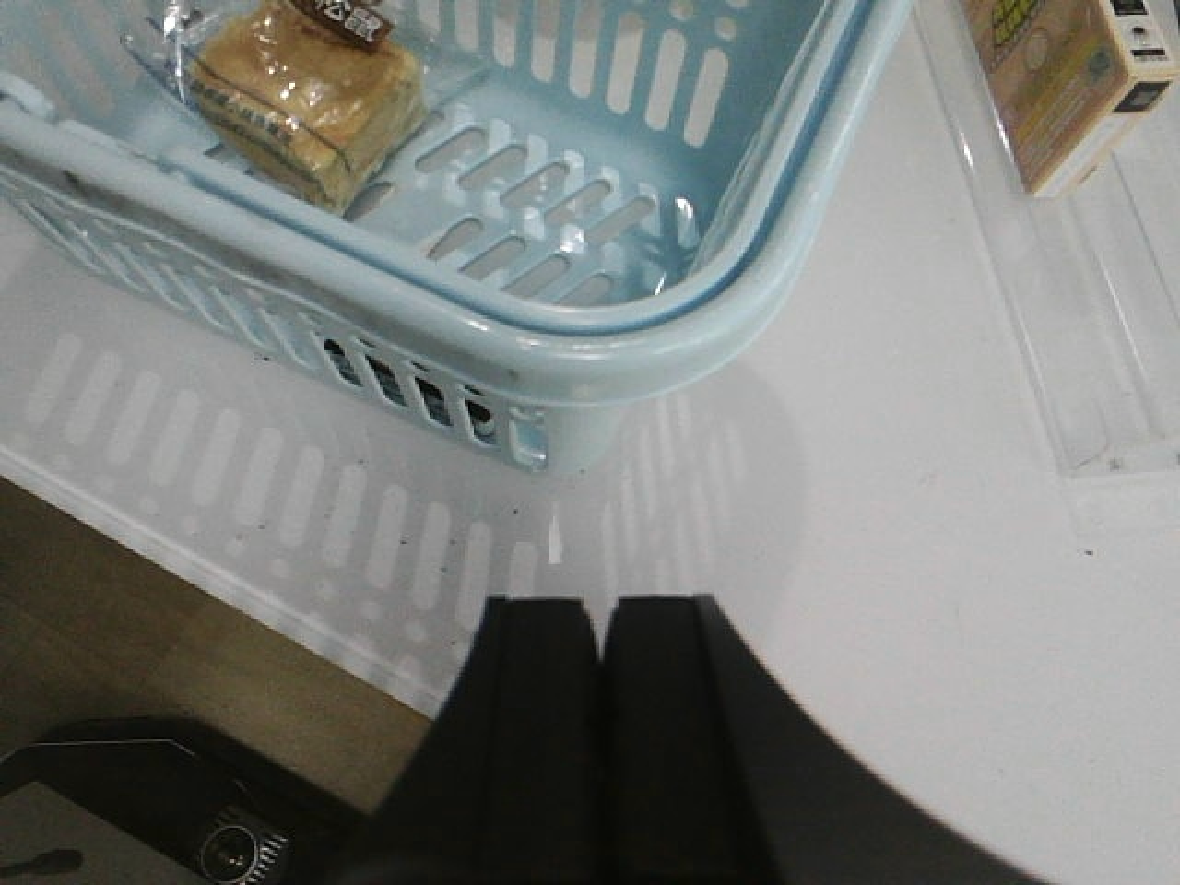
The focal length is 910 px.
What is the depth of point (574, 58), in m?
0.402
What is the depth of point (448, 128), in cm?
43.6
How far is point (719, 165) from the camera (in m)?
0.406
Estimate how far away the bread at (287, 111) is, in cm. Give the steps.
Real span ≈ 6.4 cm
Endpoints: (249, 158), (346, 42)
Span in the image = √((346 - 249)² + (158 - 42)²) = 151 px
Depth = focal length × real span / span in the image = 910 × 6.4 / 151 = 38.6 cm
